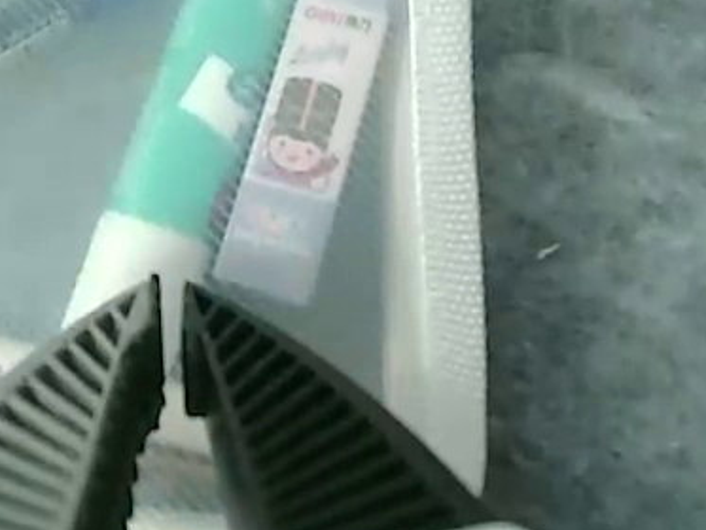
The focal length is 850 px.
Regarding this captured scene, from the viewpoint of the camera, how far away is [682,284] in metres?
0.157

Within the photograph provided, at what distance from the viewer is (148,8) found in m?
0.152

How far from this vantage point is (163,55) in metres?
0.142

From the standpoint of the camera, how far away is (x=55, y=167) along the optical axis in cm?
15.0

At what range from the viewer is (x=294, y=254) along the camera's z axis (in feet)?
0.460

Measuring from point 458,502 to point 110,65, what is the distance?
102 mm

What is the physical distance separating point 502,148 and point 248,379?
73mm

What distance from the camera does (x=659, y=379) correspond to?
156 millimetres

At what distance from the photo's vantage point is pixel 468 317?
5.67 inches

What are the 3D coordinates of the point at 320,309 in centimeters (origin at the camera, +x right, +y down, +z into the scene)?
(-0.5, 0.7, 14.4)

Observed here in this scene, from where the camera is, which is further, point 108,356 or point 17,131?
point 17,131

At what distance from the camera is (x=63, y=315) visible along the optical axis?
148 millimetres

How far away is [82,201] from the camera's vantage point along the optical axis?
149 millimetres

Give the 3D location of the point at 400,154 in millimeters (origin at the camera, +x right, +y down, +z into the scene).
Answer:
(8, -20, 152)

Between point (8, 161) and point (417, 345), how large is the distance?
0.080 meters

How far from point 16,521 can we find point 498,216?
3.96 inches

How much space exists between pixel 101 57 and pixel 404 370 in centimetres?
7.8

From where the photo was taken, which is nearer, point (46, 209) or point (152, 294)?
point (152, 294)

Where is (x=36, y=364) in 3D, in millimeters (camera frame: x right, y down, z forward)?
(-40, 13, 106)

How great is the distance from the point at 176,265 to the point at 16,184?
0.039 metres

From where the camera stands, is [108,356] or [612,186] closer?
[108,356]
